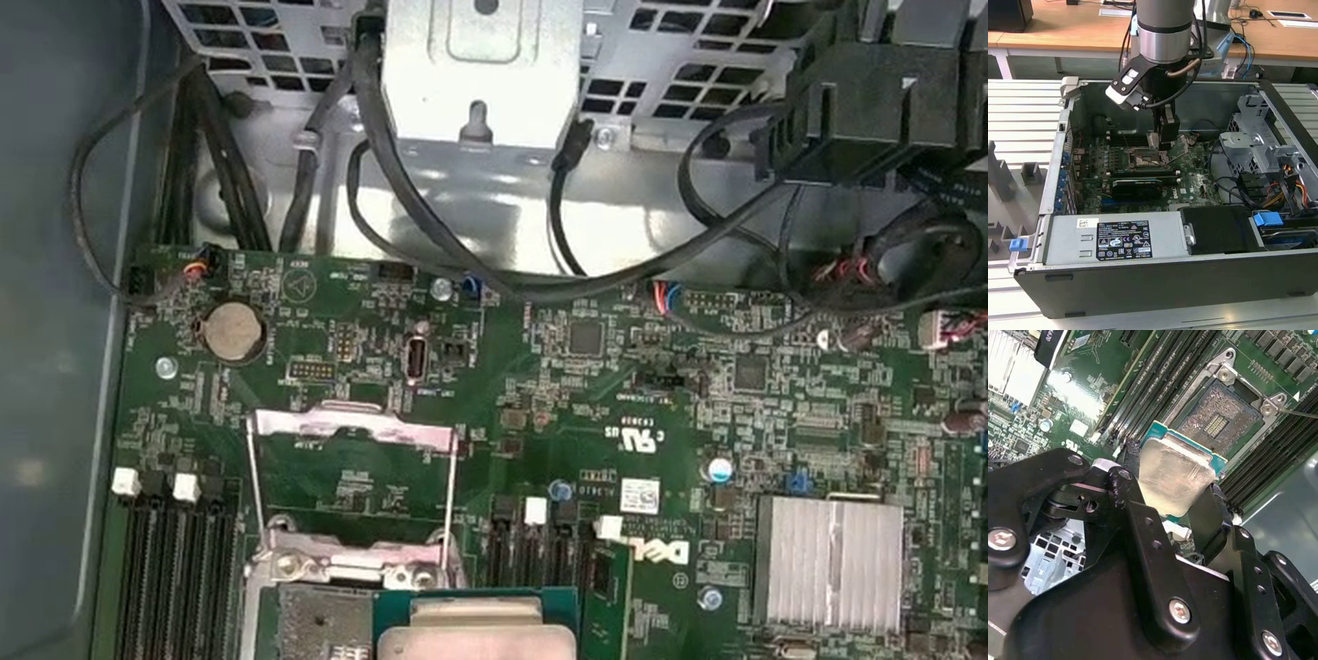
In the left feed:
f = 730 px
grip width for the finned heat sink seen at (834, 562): 5 centimetres
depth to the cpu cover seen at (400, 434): 25 centimetres
